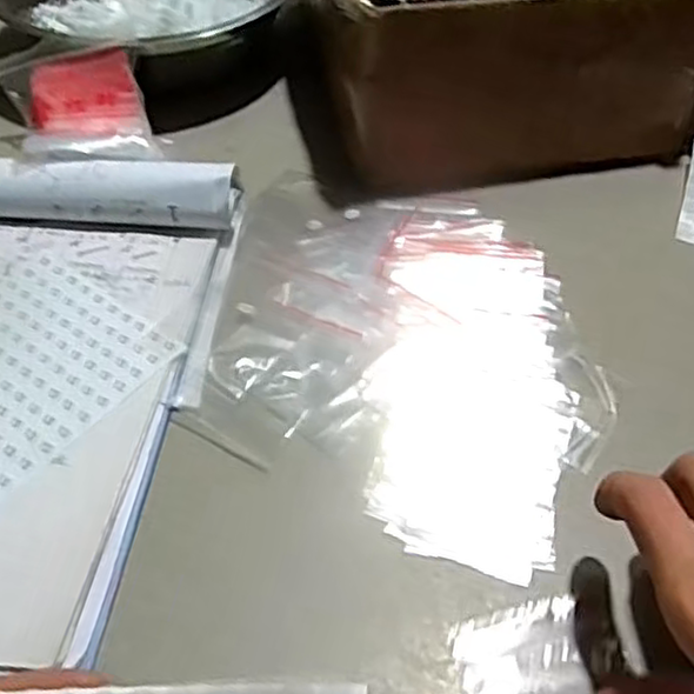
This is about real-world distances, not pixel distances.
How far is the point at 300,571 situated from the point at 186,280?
7.59 inches

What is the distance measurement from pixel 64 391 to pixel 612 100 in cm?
39.9

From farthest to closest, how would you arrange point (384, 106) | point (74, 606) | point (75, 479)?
point (384, 106) > point (75, 479) > point (74, 606)

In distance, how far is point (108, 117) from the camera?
0.555 meters

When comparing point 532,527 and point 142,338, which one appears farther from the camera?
point 142,338

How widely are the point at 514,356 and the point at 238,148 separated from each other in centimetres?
26.7

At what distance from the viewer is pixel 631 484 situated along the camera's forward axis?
31.6 centimetres

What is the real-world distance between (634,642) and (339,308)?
232mm

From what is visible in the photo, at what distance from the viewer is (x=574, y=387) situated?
43.8cm

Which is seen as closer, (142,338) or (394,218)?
(142,338)

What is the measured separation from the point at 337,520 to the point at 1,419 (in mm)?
178

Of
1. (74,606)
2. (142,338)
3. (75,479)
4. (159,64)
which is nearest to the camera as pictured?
(74,606)

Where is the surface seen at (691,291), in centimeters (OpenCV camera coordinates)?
(21.3, -3.5, 49.3)

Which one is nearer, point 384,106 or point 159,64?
point 384,106

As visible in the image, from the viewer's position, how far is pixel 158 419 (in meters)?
0.414

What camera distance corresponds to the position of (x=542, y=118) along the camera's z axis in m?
0.549

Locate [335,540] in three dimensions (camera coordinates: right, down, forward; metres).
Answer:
(-0.005, 0.087, 0.371)

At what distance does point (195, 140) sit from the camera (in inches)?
23.20

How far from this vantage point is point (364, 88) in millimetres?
503

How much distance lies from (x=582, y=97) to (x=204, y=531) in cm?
37.7

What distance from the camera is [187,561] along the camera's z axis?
0.370m

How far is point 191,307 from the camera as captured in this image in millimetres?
464

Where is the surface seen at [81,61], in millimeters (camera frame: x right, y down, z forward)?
(-182, -197, 553)
